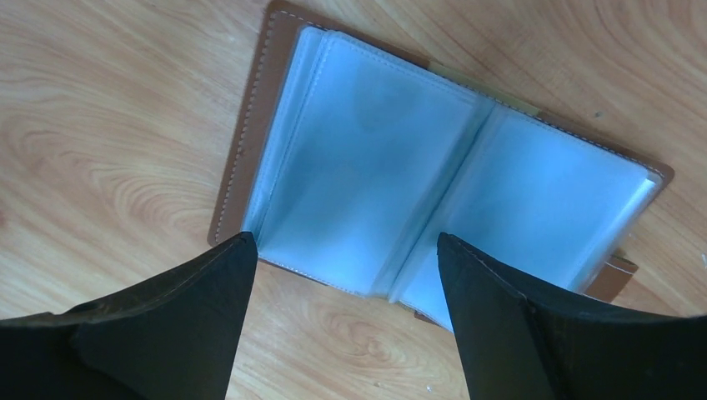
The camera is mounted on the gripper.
From the camera, pixel (x=36, y=259) is more distant than pixel (x=323, y=108) by 5.0 cm.
The distance between the lens and pixel (x=224, y=165) is 15.1 cm.
In this photo, of pixel (x=221, y=323) and pixel (x=350, y=138), the more distant one is pixel (x=350, y=138).
Comparing pixel (x=240, y=250) and pixel (x=453, y=372), the smaller distance from the camera belongs to pixel (x=240, y=250).
